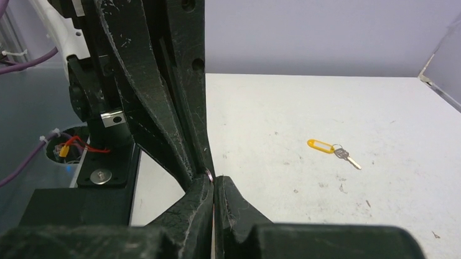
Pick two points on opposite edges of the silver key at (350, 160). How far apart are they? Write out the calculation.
True size ≈ 5.2 cm
Opposite edges: (336, 149), (361, 168)
Apparent size = sqrt((361 - 336)^2 + (168 - 149)^2) = 31 px
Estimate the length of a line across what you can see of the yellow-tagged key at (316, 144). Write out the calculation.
True size ≈ 4.8 cm
Opposite edges: (307, 141), (333, 150)
Apparent size = sqrt((333 - 307)^2 + (150 - 141)^2) = 28 px
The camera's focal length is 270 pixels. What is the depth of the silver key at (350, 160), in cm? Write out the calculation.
Distance from the camera = focal length * true size / apparent size = 270 * 5.2 / 31 = 45.3 cm
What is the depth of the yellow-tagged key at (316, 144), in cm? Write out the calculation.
Distance from the camera = focal length * true size / apparent size = 270 * 4.8 / 28 = 46.3 cm
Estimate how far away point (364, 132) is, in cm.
53.4
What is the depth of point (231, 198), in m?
0.11
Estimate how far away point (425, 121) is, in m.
0.58
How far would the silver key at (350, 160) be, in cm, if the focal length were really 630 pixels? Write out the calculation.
Distance from the camera = focal length * true size / apparent size = 630 * 5.2 / 31 = 105.7 cm
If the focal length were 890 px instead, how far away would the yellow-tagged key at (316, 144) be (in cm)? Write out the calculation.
Distance from the camera = focal length * true size / apparent size = 890 * 4.8 / 28 = 152.6 cm
